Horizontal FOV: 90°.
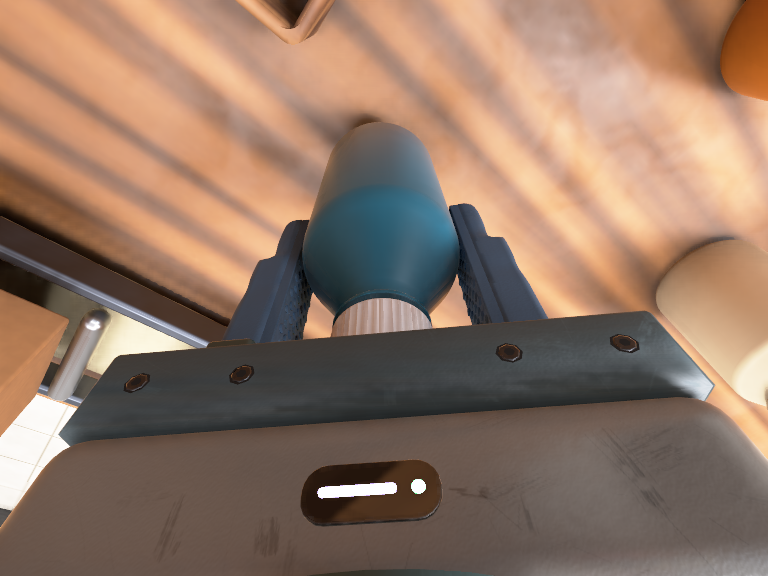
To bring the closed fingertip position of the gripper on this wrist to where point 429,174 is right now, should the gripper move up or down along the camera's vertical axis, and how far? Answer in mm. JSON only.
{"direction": "up", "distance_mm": 21}

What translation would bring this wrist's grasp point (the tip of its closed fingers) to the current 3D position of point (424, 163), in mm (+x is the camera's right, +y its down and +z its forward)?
(18, -28, -5)

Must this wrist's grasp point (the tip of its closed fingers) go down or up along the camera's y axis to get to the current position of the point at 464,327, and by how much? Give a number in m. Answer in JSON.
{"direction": "down", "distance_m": 0.031}

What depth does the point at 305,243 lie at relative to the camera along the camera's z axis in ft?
0.423

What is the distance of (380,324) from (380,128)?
11.9cm

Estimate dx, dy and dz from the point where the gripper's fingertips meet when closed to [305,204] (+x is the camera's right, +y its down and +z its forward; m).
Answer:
(-0.046, -0.027, 0.069)

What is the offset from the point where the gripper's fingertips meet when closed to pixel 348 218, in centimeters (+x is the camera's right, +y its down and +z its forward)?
(-1.0, 0.2, -4.6)

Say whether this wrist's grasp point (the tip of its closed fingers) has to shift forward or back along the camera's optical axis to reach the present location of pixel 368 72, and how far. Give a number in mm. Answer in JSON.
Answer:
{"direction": "forward", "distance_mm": 28}

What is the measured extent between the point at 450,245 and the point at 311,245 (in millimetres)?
45

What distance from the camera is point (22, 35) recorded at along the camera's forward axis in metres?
0.178

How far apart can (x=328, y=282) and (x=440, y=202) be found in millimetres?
48

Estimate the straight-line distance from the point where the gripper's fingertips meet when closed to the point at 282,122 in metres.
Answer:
0.093

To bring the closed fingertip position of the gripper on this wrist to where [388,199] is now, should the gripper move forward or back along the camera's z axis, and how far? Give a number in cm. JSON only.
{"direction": "back", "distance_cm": 4.5}

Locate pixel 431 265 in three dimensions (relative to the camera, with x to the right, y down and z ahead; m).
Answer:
(0.014, -0.007, 0.116)

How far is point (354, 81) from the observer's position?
0.193 meters

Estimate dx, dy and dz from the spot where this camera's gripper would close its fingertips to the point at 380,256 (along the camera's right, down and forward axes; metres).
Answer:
(0.000, 0.014, -0.052)

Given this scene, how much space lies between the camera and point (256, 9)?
13.8 centimetres

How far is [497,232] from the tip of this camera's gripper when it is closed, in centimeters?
11.1

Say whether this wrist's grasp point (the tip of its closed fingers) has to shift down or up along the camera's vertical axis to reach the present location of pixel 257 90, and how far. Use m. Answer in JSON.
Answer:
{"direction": "up", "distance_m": 0.076}

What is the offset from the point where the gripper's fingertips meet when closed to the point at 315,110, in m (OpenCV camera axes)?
(-0.035, -0.069, 0.038)
